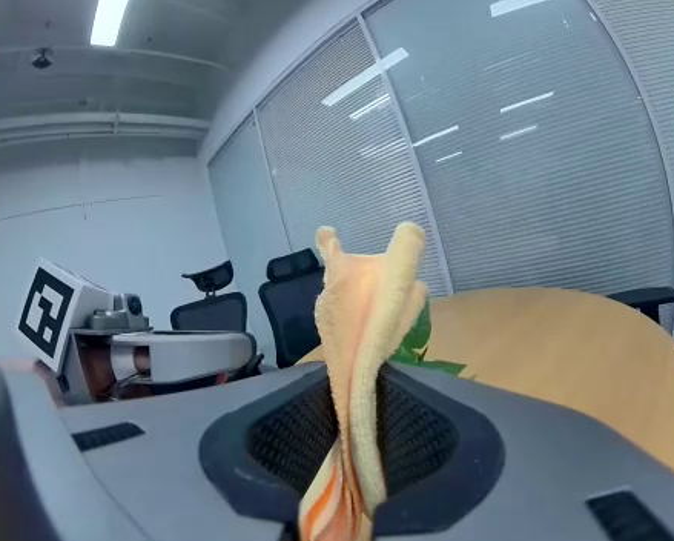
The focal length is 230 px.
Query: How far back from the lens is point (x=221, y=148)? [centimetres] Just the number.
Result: 212.1
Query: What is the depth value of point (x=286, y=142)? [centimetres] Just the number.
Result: 153.5
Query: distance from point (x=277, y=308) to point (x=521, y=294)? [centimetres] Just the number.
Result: 132.1
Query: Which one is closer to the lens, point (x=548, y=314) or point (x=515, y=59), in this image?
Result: point (x=548, y=314)
